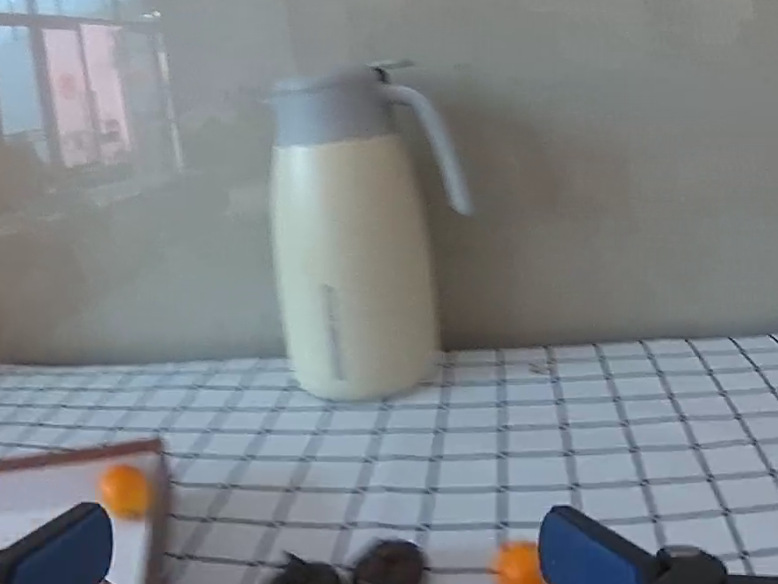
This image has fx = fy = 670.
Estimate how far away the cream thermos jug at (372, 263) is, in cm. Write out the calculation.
Physical span ≈ 26.3 cm
Edges: (367, 66), (376, 396)
Span in the image = √((376 − 367)² + (396 − 66)²) = 330 px
Distance = focal length × physical span ÷ span in the image = 670 × 26.3 ÷ 330 = 53.4 cm
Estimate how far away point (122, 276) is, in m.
0.69
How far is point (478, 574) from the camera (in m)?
0.34
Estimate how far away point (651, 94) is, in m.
0.51
